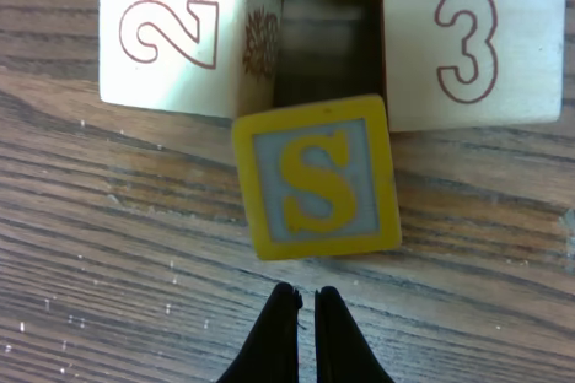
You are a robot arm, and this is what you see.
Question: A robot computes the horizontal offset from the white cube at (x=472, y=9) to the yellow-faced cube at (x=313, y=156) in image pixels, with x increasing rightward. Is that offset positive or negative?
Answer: negative

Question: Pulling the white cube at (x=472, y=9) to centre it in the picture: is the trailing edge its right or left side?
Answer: right

